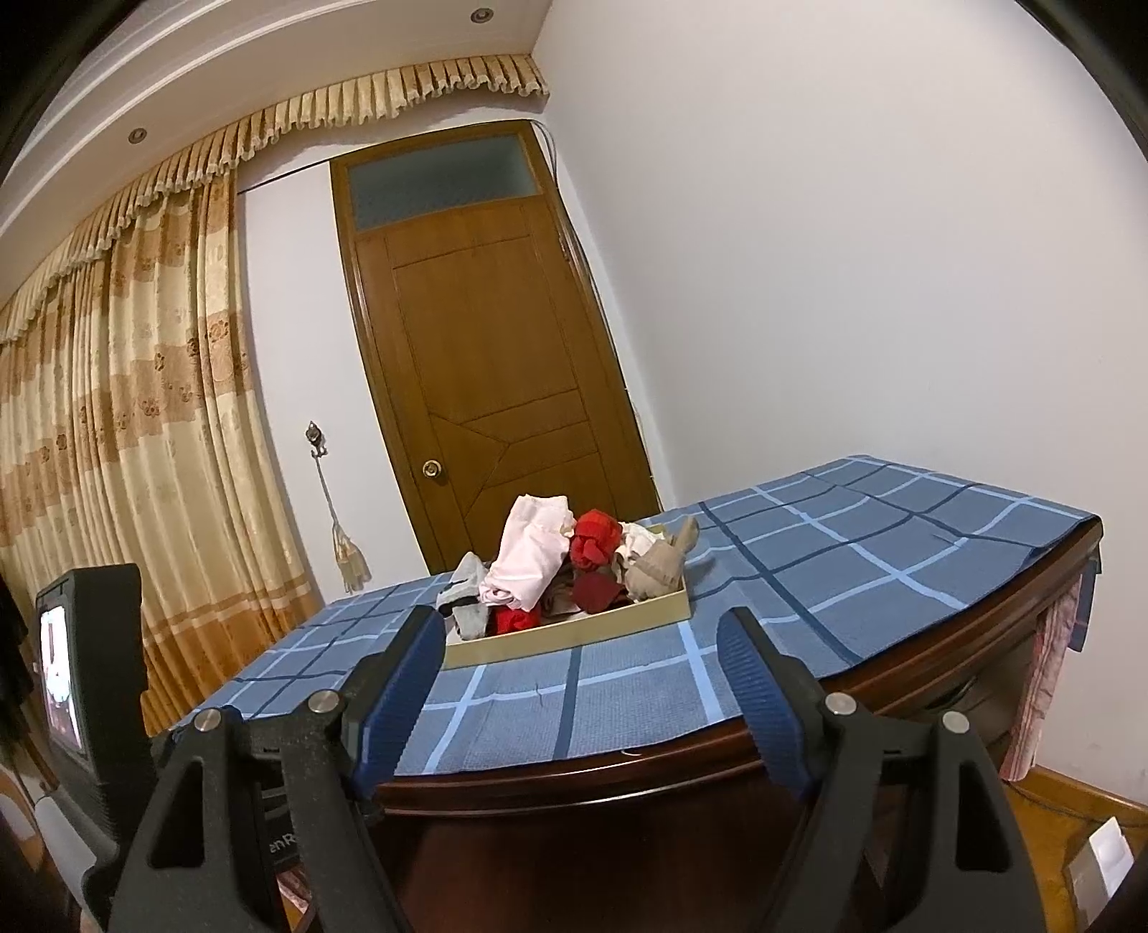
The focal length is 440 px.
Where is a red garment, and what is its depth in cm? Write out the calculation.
Pixel: (595, 542)
Opposite edges: (579, 569), (607, 514)
Span in pixels = sqrt((607 - 579)^2 + (569 - 514)^2) = 62 px
True span: about 6.8 cm
Depth = focal length * true span / span in pixels = 440 * 6.8 / 62 = 48.3 cm
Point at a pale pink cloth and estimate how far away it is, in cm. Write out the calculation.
Pixel: (539, 526)
Opposite edges: (501, 540), (561, 565)
Span in pixels = sqrt((561 - 501)^2 + (565 - 540)^2) = 65 px
True span: about 7.2 cm
Depth = focal length * true span / span in pixels = 440 * 7.2 / 65 = 48.7 cm
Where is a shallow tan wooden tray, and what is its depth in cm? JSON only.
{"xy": [580, 629], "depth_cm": 41.3}
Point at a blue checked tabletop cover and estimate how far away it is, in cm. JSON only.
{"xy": [851, 555], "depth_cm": 39.4}
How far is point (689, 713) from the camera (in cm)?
26.9
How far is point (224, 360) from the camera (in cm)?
107.8
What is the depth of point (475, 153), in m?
1.41
